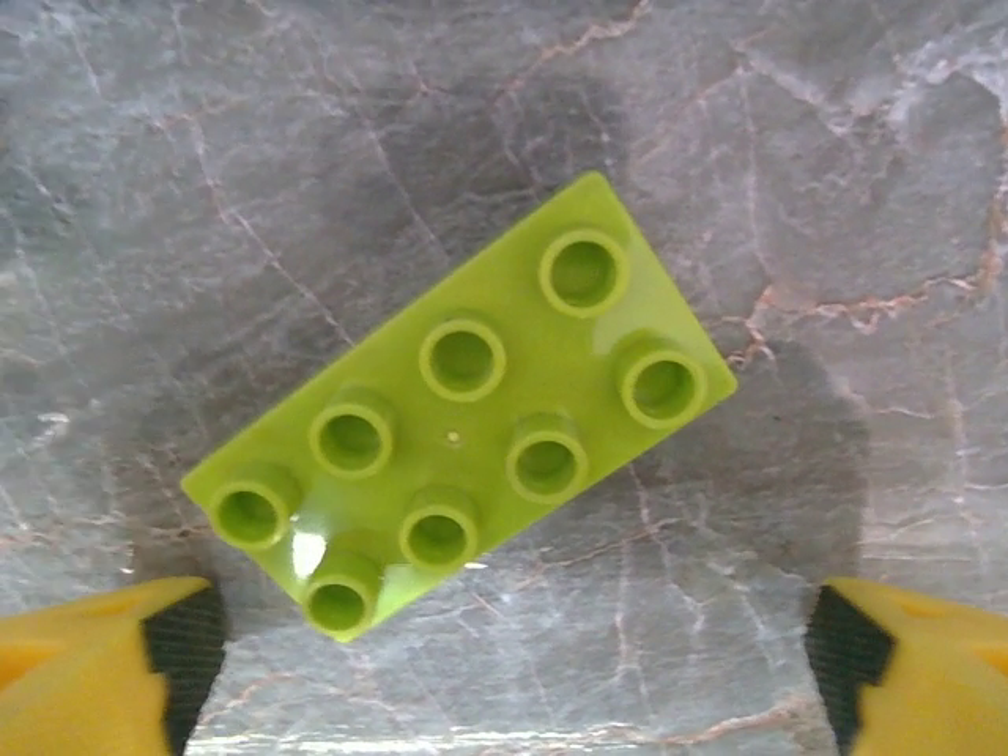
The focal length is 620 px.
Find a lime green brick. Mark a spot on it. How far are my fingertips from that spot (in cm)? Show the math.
Where the fingertips would meet: at (512, 604), depth ≈ 9.3 cm
Lime green brick: at (558, 355), depth ≈ 7.3 cm
Forward = object depth - fingertip depth = 7.3 - 9.3 = -2.0 cm
Right of the fingertips ≈ 0.5 cm
Down from the fingertips ≈ -3.7 cm
Straight-line distance = √(forward² + right² + down²) = √((-2.0)² + 0.5² + (-3.7)²) = 4.2 cm
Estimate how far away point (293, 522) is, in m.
0.078
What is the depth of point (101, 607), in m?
0.079
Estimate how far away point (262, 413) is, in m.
0.084
